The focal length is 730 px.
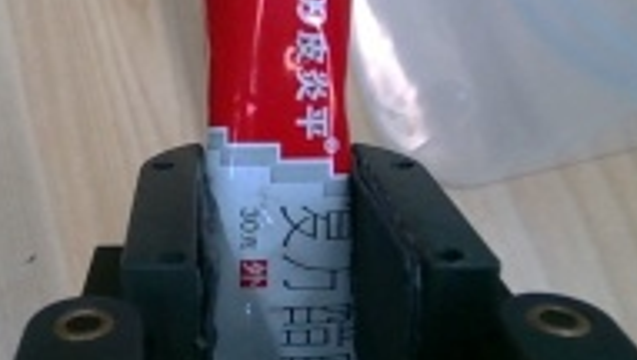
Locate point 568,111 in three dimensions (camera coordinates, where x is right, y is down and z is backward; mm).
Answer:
(77, -22, -240)

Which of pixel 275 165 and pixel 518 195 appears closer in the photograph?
pixel 275 165

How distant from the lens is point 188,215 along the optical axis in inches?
3.29

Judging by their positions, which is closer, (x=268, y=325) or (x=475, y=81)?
(x=268, y=325)

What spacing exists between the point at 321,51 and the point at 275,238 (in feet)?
0.082

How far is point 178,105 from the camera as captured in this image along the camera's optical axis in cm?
20.9

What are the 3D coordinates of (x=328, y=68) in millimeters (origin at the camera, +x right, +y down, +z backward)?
(1, -15, -95)

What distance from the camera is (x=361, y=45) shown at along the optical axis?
228mm

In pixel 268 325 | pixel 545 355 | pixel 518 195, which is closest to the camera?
pixel 545 355

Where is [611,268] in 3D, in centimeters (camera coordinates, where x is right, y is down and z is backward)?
(8.6, 2.6, -23.1)

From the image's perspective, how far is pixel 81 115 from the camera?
20.2 centimetres

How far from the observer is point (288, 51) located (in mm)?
93

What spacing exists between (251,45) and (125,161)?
0.119 meters

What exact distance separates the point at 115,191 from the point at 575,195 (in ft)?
0.455

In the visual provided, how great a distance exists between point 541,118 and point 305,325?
165 mm

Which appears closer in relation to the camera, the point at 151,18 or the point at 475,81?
the point at 151,18

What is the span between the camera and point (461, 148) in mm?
228

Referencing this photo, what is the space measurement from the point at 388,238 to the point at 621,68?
192mm

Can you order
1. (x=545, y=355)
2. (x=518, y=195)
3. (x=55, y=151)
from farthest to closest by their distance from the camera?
(x=518, y=195) > (x=55, y=151) > (x=545, y=355)

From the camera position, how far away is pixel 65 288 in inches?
7.47

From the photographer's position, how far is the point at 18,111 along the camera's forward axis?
0.197 m

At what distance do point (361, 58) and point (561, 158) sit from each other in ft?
0.226

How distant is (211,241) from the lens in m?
0.093
